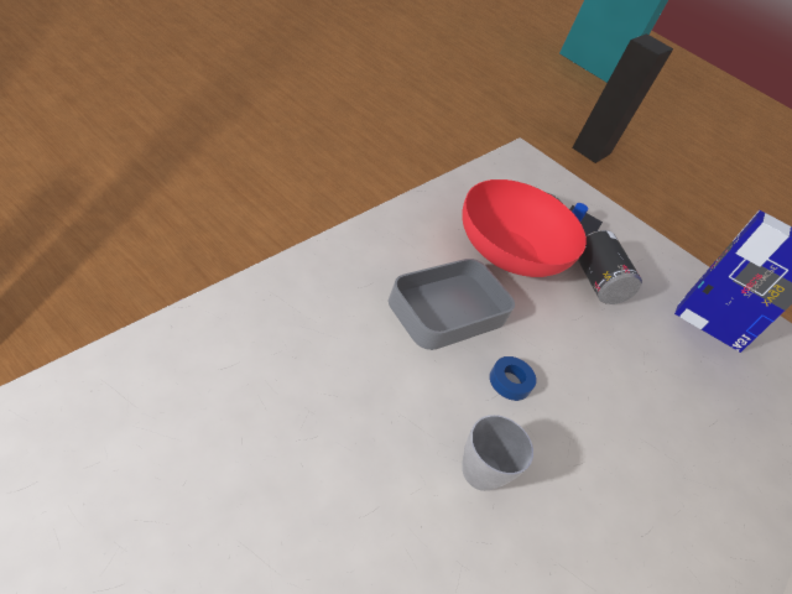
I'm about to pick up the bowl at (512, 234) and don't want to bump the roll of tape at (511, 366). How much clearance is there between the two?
roughly 6.1 in
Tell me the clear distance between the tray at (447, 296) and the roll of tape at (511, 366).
roughly 2.2 in
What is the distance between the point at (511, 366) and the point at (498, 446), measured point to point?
roughly 5.7 in
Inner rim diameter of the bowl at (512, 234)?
roughly 8.2 in
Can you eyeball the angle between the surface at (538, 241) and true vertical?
roughly 63°
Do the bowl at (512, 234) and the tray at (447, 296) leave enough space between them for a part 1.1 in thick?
no
